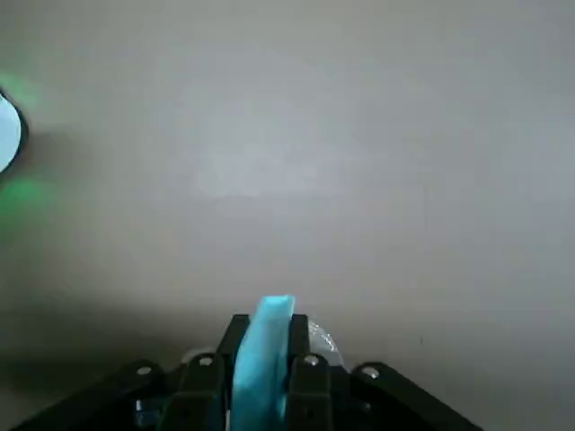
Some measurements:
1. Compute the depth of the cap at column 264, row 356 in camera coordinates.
Roughly 128 millimeters from the viewpoint.
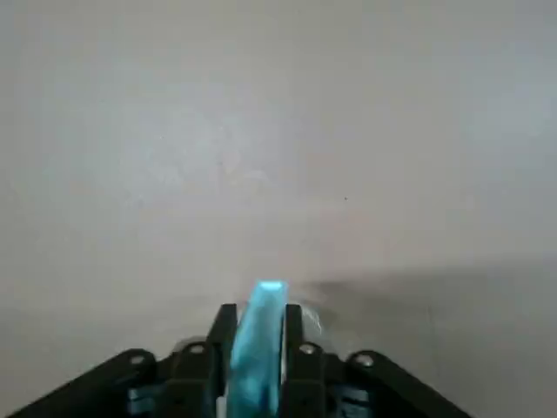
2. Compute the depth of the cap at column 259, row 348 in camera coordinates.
Roughly 120 millimeters from the viewpoint.
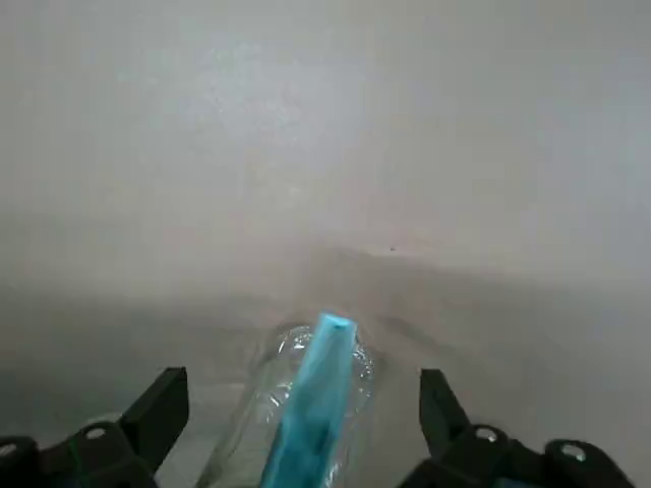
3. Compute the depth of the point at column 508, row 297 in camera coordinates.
Roughly 261 millimeters from the viewpoint.
